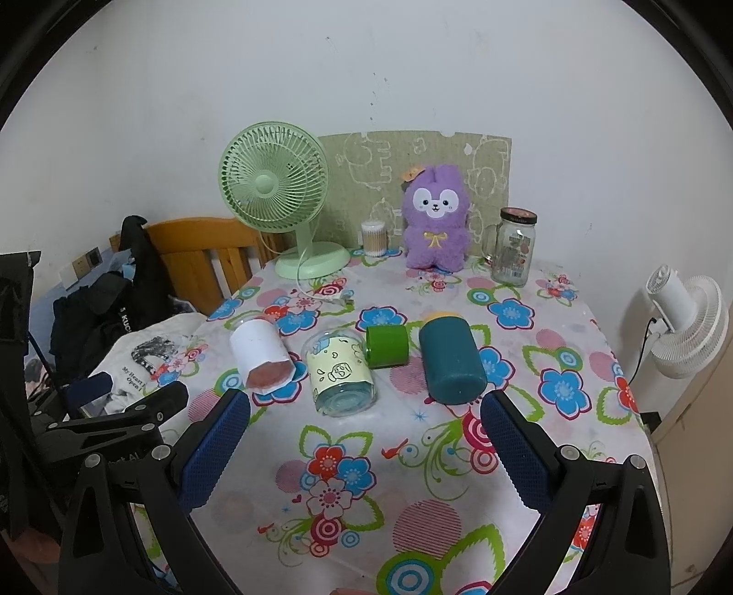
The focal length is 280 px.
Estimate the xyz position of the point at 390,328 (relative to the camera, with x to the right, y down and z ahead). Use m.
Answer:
(0.031, 0.020, 0.340)

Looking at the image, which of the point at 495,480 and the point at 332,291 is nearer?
the point at 495,480

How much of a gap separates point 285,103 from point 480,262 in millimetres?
596

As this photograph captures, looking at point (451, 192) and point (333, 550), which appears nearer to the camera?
point (333, 550)

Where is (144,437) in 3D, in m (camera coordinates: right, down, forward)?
(-0.097, 0.056, 0.087)

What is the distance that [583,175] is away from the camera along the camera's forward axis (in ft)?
1.436

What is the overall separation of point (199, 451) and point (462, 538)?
22.3cm

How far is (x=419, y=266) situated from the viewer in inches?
22.33

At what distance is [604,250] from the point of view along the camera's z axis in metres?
0.507

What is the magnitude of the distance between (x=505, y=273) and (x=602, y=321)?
44.5 centimetres

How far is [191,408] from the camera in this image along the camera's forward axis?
0.997 ft

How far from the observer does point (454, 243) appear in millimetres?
523

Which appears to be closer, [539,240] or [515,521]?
[515,521]

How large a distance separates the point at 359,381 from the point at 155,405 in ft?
0.608

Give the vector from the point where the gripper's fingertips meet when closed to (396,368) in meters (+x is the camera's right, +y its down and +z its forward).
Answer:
(0.040, 0.034, 0.221)

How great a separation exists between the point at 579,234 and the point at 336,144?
613 mm

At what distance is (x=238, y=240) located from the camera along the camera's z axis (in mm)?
723

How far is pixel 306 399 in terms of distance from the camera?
0.318 metres

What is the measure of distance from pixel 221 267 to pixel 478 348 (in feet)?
2.670

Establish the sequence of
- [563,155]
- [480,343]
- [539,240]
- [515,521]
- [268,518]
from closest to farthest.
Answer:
[515,521]
[268,518]
[480,343]
[563,155]
[539,240]

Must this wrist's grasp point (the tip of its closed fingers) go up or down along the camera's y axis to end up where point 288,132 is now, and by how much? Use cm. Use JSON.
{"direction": "up", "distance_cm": 33.6}

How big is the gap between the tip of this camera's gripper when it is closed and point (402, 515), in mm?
159

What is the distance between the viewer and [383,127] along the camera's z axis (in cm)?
51.7

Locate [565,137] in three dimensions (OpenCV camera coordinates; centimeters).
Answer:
(44.0, -38.3, 40.9)

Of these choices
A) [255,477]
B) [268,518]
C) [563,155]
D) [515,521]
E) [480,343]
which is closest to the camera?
[515,521]

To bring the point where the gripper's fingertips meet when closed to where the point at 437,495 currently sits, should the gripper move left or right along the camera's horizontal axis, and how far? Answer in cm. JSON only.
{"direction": "right", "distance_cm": 6.4}

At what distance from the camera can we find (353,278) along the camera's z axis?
0.562 metres
